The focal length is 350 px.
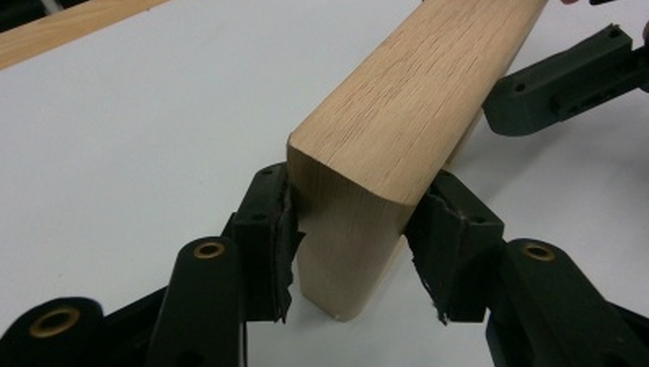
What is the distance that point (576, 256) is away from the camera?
0.623 ft

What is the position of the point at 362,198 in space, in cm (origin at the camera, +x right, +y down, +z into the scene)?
(0.7, 0.3, 6.9)

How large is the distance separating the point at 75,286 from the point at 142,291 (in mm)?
36

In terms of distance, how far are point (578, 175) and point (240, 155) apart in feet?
0.691

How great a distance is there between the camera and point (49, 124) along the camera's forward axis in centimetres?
23.9

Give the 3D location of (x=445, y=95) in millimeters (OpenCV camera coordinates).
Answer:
(29, -21, 84)

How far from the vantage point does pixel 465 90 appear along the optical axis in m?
0.087

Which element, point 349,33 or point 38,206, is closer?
point 38,206

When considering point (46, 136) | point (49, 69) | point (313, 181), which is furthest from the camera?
point (49, 69)

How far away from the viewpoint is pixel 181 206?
0.672 ft

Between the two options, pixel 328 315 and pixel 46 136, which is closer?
pixel 328 315

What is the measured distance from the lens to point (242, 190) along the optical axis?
0.693 feet

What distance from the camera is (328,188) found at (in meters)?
0.074

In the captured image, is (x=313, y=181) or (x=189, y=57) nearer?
(x=313, y=181)

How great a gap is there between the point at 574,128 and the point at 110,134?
31.5cm

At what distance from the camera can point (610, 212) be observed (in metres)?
0.204

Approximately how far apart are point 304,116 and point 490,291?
0.195 m

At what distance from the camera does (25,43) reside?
1.052 ft

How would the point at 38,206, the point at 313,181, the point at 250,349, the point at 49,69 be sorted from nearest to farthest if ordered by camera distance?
the point at 313,181 < the point at 250,349 < the point at 38,206 < the point at 49,69

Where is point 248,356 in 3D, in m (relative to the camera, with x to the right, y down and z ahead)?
(-0.035, 0.079, 0.162)

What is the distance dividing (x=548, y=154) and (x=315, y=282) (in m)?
0.182

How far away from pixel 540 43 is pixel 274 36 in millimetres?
220

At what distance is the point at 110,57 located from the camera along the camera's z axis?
0.914 feet
